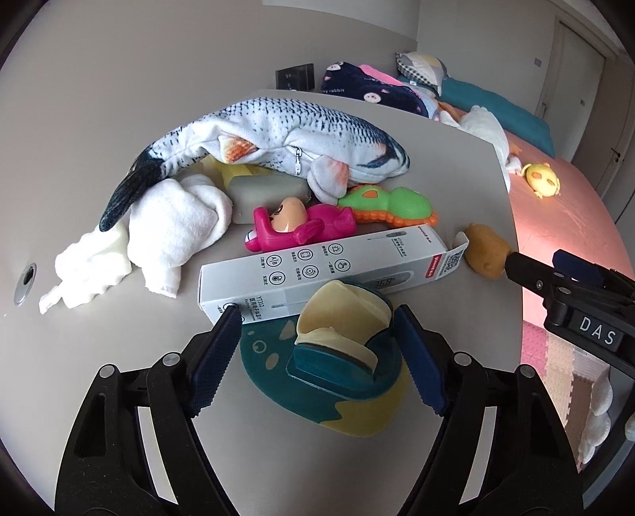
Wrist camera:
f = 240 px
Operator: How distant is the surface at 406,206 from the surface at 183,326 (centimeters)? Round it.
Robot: 16cm
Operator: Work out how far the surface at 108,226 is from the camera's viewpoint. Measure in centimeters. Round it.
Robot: 9cm
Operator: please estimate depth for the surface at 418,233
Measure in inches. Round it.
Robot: 6in
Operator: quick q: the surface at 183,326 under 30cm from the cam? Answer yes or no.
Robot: yes
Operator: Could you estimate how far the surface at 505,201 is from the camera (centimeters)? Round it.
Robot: 22cm
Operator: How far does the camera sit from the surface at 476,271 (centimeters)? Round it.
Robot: 15cm
